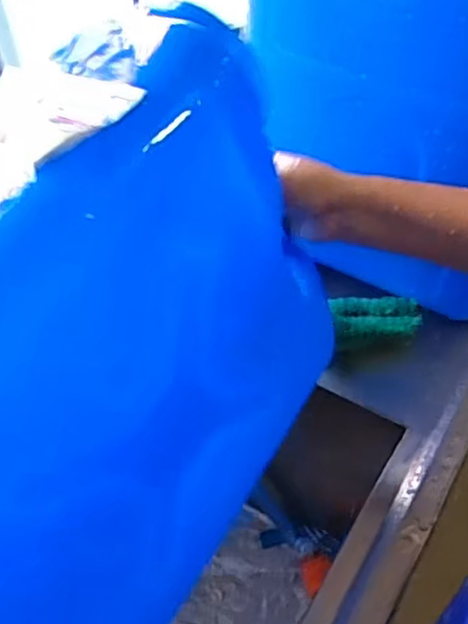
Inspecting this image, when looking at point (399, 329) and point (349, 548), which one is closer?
point (349, 548)

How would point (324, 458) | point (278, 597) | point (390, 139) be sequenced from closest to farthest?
point (390, 139), point (278, 597), point (324, 458)

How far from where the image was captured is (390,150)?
0.574 m

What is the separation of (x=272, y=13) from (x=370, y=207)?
0.734 ft

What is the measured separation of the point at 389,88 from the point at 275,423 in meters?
0.313

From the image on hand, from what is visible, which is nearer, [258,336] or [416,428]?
[258,336]

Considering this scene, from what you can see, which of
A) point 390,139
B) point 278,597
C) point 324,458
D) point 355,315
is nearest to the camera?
point 390,139

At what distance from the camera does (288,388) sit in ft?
1.728

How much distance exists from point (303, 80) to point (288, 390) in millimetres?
295

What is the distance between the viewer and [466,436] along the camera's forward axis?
588mm

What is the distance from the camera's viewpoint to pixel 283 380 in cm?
52.3

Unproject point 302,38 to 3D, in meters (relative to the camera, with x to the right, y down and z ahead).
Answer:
(0.065, -0.251, 0.581)

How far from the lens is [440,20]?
1.628ft

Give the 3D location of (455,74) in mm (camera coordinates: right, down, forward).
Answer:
(186, -198, 512)

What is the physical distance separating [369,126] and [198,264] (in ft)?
0.781

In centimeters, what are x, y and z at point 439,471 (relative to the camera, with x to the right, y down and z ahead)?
(19.0, 14.7, 56.2)

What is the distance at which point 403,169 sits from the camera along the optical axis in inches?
22.83

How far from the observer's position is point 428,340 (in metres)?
0.669

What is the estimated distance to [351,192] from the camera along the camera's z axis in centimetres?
49.0

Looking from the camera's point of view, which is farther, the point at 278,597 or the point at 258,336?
the point at 278,597

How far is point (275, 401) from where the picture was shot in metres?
0.520

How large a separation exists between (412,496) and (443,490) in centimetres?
3.4

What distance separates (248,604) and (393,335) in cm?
42.6
